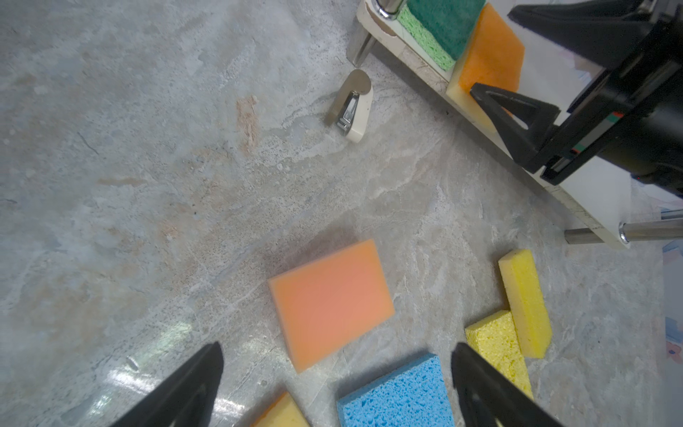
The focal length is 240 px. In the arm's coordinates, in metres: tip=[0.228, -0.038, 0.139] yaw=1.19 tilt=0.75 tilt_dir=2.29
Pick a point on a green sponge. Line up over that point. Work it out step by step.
Green sponge: at (409, 21)
Spot straight below the gripper: (282, 313)
Gap right in the image ~ 0.097 m
Gap up in the image ~ 0.241 m
Image right, in the arm's axes = (cos(yaw), sin(yaw)) = (cos(1.19), sin(1.19)) = (0.372, 0.928)
Image up, in the arm's axes = (-sin(yaw), cos(yaw)) = (-0.928, 0.372)
Move = gap right * image right + gap up * image up = 0.097 * (0.372, 0.928) + 0.241 * (-0.928, 0.372) = (-0.188, 0.180) m
New position = tip + move = (0.228, -0.038) + (-0.188, 0.180) = (0.040, 0.142) m
Distance to move = sqrt((-0.188)**2 + 0.180**2) = 0.260 m
Lined up to begin with (within 0.02 m)? 0.260 >= 0.02, so no
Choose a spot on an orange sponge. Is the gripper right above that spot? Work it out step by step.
Orange sponge: at (331, 297)
Spot straight below the gripper: (282, 313)
Gap right in the image ~ 0.040 m
Gap up in the image ~ 0.010 m
Image right, in the arm's axes = (cos(yaw), sin(yaw)) = (cos(1.19), sin(1.19)) = (0.372, 0.928)
Image up, in the arm's axes = (-sin(yaw), cos(yaw)) = (-0.928, 0.372)
Move = gap right * image right + gap up * image up = 0.040 * (0.372, 0.928) + 0.010 * (-0.928, 0.372) = (0.006, 0.041) m
New position = tip + move = (0.228, -0.038) + (0.006, 0.041) = (0.234, 0.003) m
Distance to move = sqrt(0.006**2 + 0.041**2) = 0.041 m
Lined up (within 0.02 m)? 0.041 >= 0.02, so no
